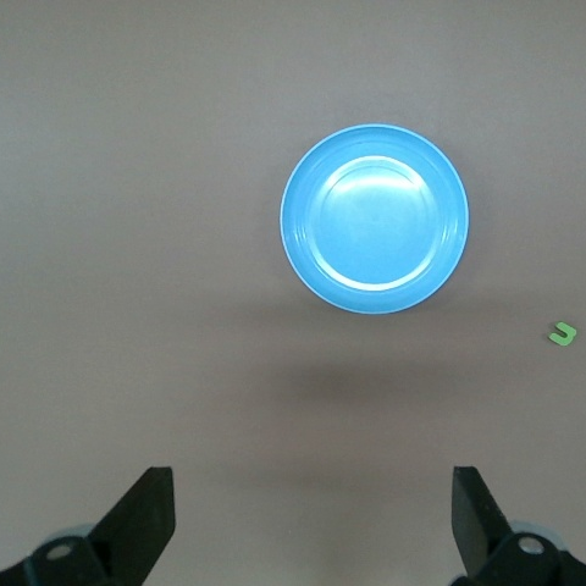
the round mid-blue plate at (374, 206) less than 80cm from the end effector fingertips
yes
